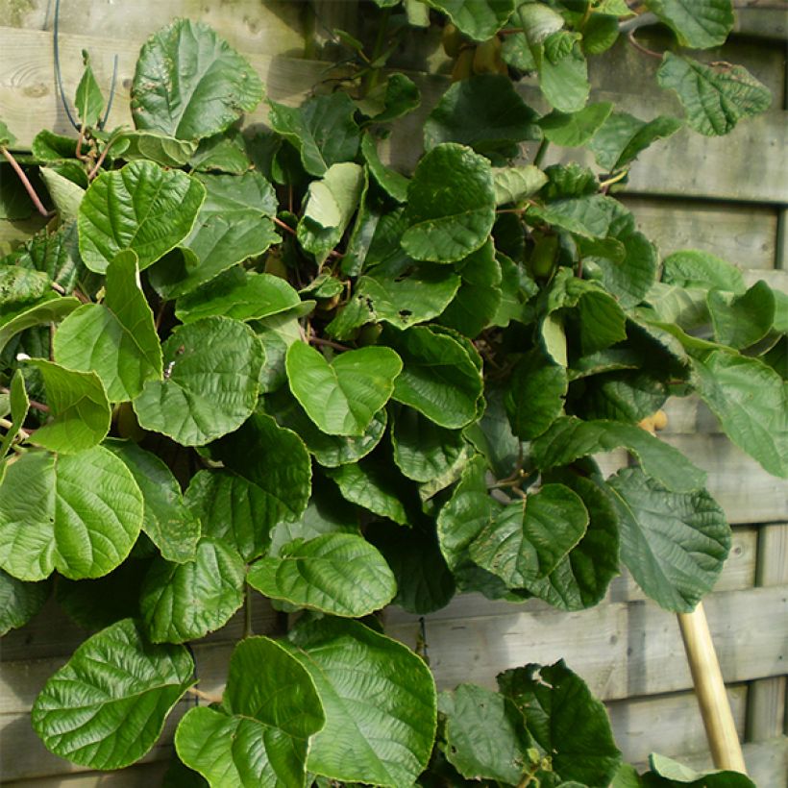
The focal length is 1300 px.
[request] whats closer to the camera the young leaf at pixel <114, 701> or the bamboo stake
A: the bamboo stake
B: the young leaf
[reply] B
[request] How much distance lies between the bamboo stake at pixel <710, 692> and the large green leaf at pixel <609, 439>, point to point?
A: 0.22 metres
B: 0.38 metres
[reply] B
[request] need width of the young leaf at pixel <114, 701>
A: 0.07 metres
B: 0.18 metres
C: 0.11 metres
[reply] C
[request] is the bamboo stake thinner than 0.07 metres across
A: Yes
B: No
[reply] A
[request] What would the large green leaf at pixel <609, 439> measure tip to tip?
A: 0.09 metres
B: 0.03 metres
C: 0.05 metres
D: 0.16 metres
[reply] D
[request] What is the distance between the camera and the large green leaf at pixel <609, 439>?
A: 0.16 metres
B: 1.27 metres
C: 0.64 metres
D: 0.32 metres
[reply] B
